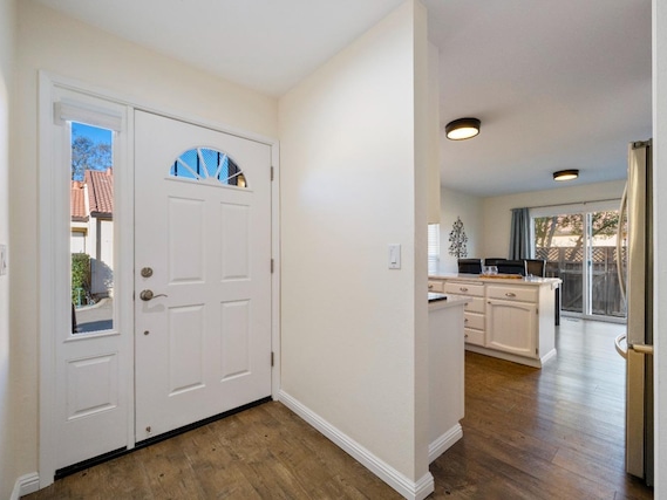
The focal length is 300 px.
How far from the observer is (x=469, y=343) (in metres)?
3.65

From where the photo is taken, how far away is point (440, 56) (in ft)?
6.32

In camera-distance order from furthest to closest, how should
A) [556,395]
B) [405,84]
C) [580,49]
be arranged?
[556,395] → [580,49] → [405,84]

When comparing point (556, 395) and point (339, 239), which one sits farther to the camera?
point (556, 395)

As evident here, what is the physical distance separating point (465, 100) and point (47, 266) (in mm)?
3048

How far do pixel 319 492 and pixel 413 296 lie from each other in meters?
1.09

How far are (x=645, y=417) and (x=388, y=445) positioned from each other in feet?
4.44

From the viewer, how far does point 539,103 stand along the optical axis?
2.49 m

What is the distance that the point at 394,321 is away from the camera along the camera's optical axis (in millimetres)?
1553

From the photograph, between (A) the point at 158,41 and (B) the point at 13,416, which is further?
(A) the point at 158,41

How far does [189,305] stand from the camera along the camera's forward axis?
80.6 inches

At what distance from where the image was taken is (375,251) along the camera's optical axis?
1656mm

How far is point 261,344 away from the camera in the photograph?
2376mm

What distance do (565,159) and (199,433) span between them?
16.9ft

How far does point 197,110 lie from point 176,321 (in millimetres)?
1440

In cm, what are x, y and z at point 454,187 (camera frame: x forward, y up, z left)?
(581, 123, -239)

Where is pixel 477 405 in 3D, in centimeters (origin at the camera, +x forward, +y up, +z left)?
(233, -124, -115)

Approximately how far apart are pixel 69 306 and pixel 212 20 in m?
1.74

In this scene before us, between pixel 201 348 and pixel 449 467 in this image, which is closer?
pixel 449 467

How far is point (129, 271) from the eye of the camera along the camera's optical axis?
1.83m

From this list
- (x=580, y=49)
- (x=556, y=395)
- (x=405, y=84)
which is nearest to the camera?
(x=405, y=84)

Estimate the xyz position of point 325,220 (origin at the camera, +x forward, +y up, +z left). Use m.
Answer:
(2.02, 0.20, 0.05)

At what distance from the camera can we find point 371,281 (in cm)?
169
